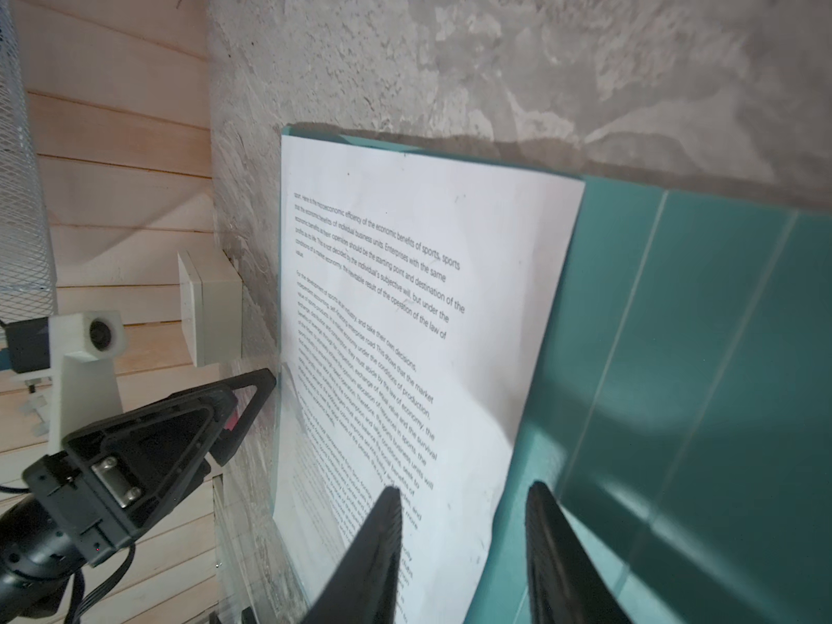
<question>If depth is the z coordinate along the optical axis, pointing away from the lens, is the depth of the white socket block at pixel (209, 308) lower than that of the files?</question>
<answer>No</answer>
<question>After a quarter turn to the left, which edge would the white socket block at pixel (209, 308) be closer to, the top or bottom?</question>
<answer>Bottom</answer>
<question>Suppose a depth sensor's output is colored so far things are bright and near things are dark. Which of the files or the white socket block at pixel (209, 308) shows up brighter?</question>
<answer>The white socket block</answer>
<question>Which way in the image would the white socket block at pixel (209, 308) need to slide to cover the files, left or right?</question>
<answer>Right</answer>
